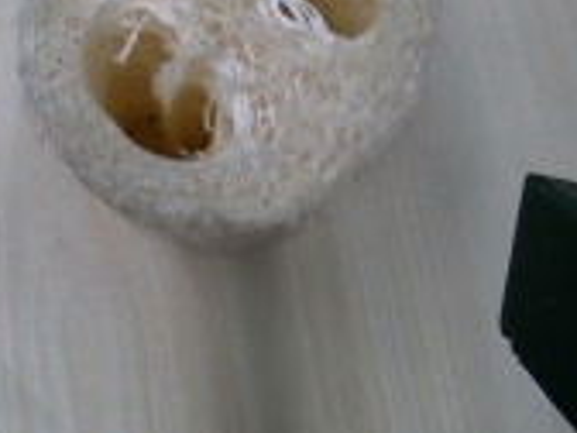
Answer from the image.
In three-dimensional space, how far apart are the spot at pixel (369, 228) and the spot at pixel (327, 221), in inches?
0.4 inches.
In this picture, how far from the camera is the spot at pixel (97, 101), in inches?
3.9 inches.
What depth would a depth sensor at the camera report for the spot at pixel (163, 146), in inches?
4.2 inches.
